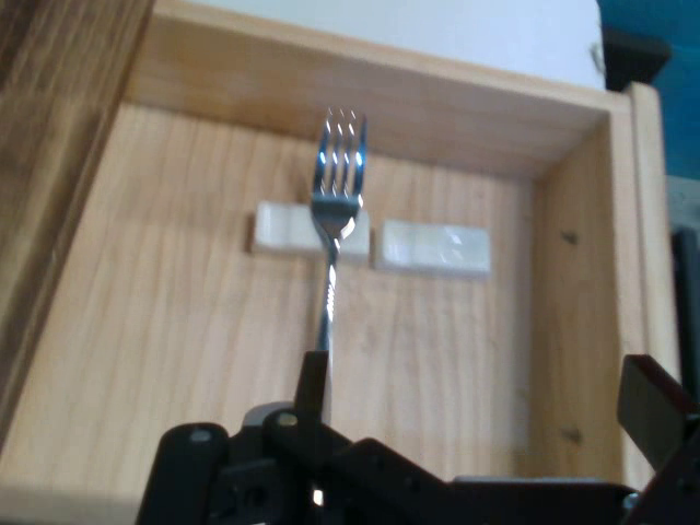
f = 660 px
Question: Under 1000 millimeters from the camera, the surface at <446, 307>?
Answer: Yes

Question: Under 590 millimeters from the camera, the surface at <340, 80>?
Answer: Yes

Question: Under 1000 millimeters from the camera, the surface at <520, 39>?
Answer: Yes

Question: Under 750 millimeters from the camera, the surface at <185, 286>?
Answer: Yes

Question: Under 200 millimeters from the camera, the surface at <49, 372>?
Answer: No

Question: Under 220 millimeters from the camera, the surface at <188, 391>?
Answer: No

